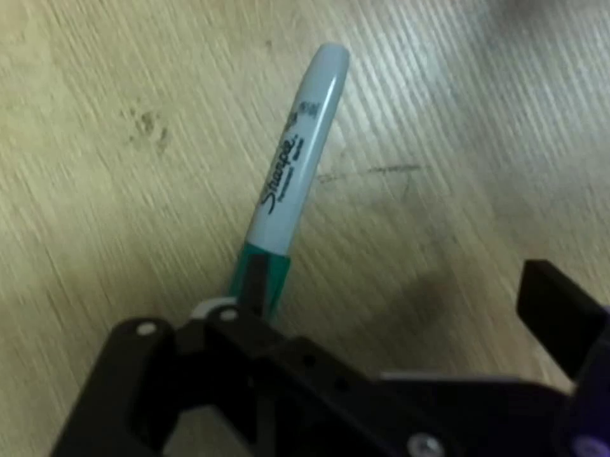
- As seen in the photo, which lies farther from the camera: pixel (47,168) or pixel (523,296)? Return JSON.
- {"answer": "pixel (47,168)"}
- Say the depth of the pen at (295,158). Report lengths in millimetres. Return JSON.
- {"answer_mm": 189}
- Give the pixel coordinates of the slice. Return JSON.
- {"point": null}
